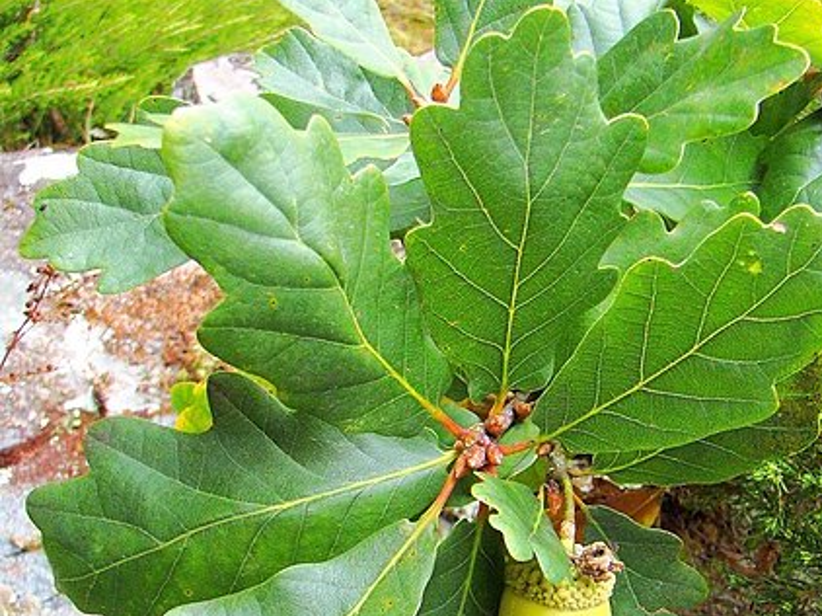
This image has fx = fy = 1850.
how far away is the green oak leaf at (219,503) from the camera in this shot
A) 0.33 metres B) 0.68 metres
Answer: A
